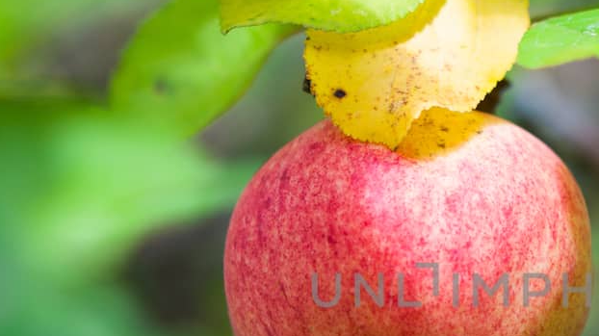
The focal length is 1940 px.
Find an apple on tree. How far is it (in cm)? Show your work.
Pixel: (426, 272)
Edges: (231, 322), (588, 236)
Span in pixels = √((588 - 231)² + (322 - 236)²) = 367 px
Actual span ≈ 6.6 cm
Distance from the camera = focal length × actual span / span in pixels = 1940 × 6.6 / 367 = 34.9 cm
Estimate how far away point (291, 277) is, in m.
0.348
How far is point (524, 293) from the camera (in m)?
0.351
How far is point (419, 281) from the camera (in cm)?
34.2
